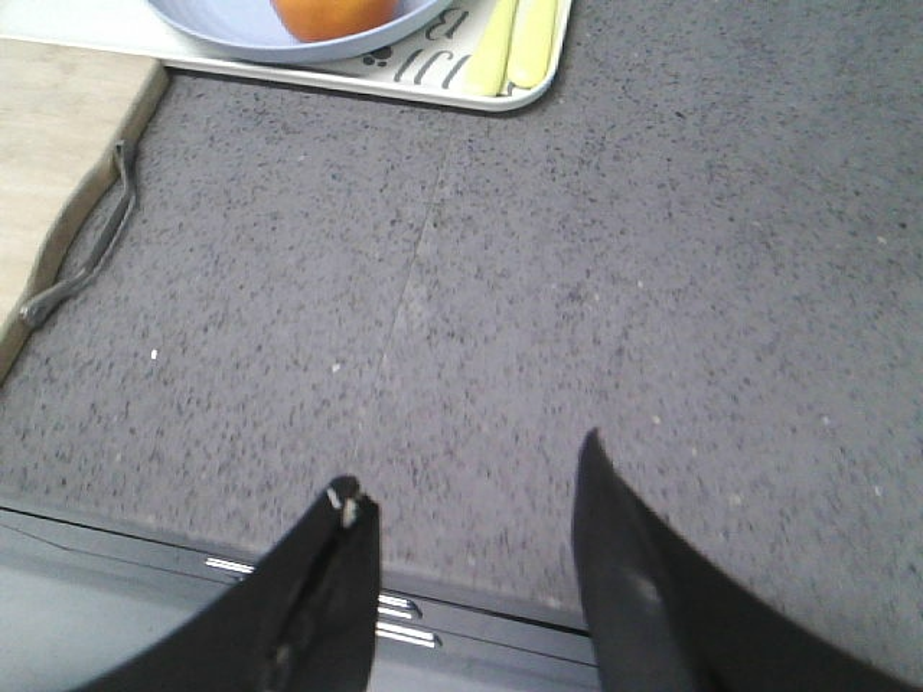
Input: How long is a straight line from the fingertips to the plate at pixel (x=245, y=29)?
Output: 40.9 centimeters
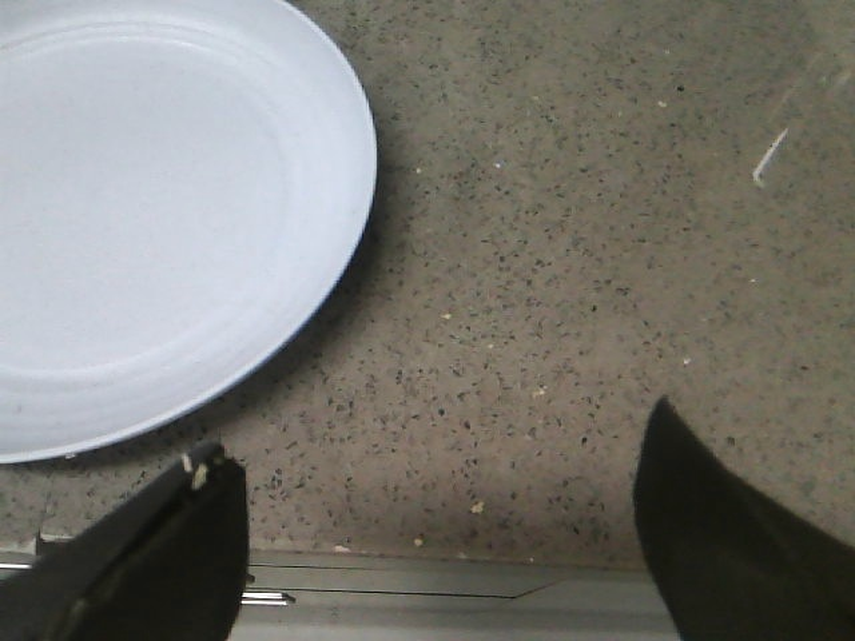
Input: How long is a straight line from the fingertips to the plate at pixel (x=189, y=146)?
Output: 22.3 centimeters
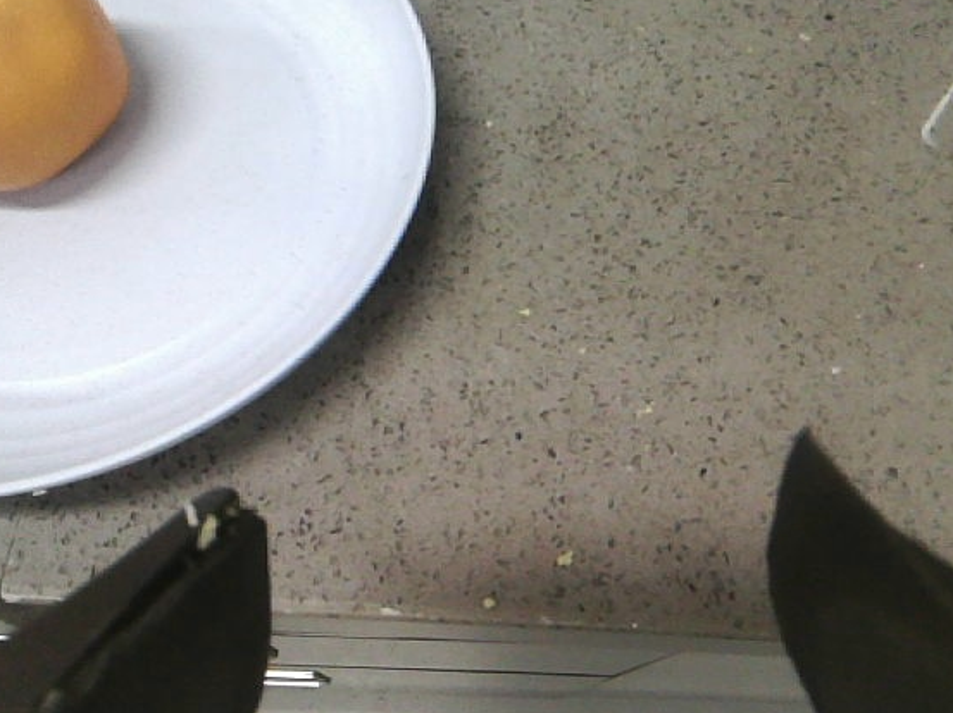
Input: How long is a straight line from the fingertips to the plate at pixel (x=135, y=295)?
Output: 17.6 centimeters
